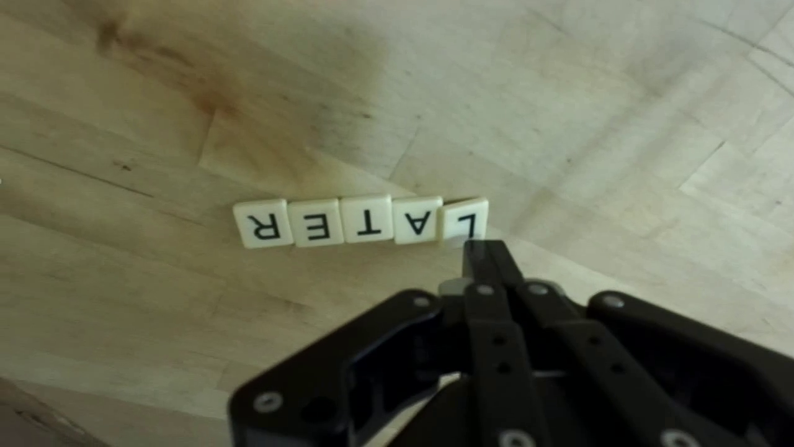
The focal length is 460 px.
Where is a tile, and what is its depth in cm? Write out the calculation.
Location: (368, 227)
Edges: (342, 221), (392, 216)
Span in the image = √((392 - 342)² + (221 - 216)²) = 50 px
True span ≈ 1.8 cm
Distance from the camera = focal length · true span / span in the image = 460 · 1.8 / 50 = 16.6 cm
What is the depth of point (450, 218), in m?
0.173
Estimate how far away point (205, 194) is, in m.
0.161
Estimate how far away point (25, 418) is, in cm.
21.6
